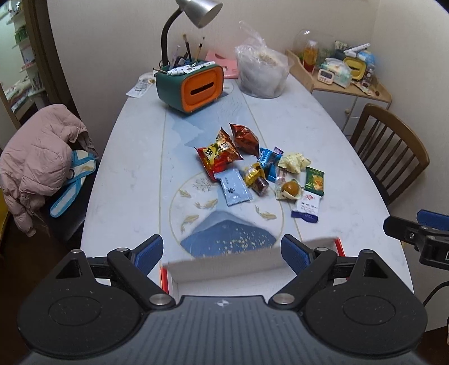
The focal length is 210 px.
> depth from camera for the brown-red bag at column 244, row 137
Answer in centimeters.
About 52.1 centimeters
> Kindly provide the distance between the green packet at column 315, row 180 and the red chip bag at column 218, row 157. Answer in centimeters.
About 24.6 centimeters
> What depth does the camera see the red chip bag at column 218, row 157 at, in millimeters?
About 481 millimeters
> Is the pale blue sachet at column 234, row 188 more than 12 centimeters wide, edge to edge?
No
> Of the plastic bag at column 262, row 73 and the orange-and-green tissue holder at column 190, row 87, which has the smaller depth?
The orange-and-green tissue holder
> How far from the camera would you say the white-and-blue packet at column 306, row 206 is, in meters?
About 0.448 meters
